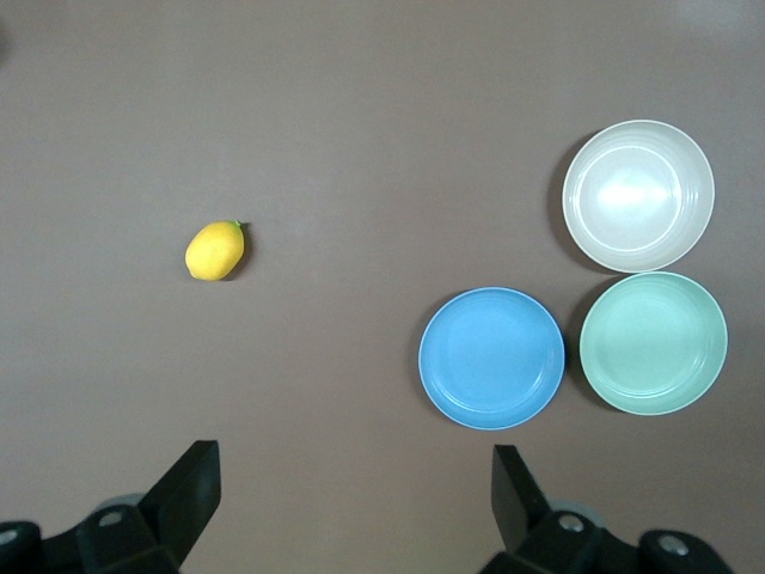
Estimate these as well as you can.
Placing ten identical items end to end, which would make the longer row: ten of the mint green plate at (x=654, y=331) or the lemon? the mint green plate
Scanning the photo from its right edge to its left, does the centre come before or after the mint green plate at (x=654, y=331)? after
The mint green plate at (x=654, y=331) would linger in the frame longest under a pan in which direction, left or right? right
